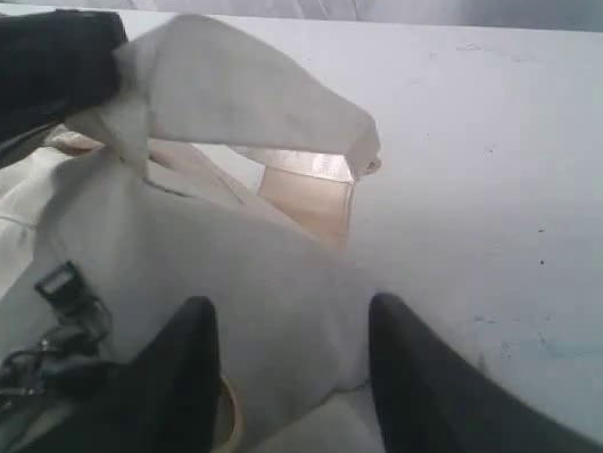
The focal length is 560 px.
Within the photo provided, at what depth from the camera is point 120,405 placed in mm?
79

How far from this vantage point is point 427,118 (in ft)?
1.427

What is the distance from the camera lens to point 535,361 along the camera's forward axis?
1.031 ft

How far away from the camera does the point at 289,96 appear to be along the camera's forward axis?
8.02 inches

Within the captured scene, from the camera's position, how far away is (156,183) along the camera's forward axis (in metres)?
0.169

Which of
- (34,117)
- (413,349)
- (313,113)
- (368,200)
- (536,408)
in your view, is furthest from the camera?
(368,200)

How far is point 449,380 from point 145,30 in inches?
26.18

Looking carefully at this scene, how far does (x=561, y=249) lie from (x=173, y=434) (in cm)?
31.3

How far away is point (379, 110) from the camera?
1.498 feet

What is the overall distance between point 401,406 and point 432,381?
14 mm

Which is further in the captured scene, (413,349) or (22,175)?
(22,175)

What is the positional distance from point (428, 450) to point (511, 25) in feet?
1.878

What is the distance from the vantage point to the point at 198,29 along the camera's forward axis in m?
0.174

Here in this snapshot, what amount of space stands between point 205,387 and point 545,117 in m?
0.364

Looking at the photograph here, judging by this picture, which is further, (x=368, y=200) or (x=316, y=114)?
(x=368, y=200)

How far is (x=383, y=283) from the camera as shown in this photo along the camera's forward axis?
0.371m

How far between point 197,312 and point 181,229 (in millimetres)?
60

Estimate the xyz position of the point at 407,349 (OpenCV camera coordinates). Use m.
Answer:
(0.017, 0.020, 0.093)

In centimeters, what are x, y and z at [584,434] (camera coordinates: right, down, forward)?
(13.8, 10.1, 29.0)

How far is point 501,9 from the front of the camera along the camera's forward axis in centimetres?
56.1

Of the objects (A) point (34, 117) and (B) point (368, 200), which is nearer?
(A) point (34, 117)

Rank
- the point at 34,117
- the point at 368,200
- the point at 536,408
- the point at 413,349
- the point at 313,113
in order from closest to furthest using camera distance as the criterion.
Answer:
the point at 413,349
the point at 34,117
the point at 313,113
the point at 536,408
the point at 368,200

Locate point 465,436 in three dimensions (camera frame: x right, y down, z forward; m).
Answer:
(0.020, 0.025, 0.070)
